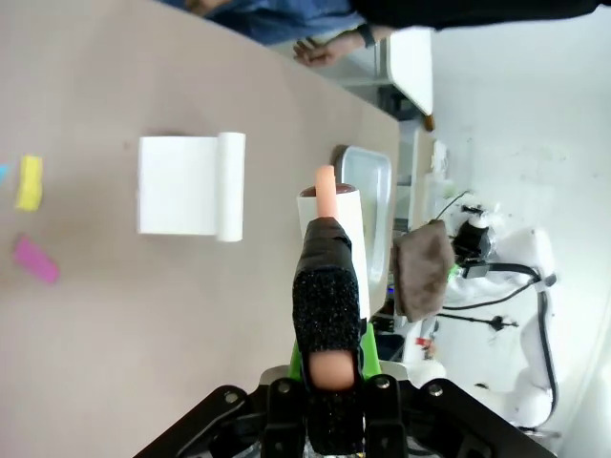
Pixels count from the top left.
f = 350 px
Of pixel (512, 372) and pixel (558, 114), nearest the camera position is pixel (558, 114).
Of pixel (579, 411) and pixel (122, 39), nearest the camera position is pixel (122, 39).
Comparing pixel (231, 248) with pixel (125, 279), the object at greater depth is pixel (231, 248).
The distance between the lens and pixel (457, 412) is 85 mm.
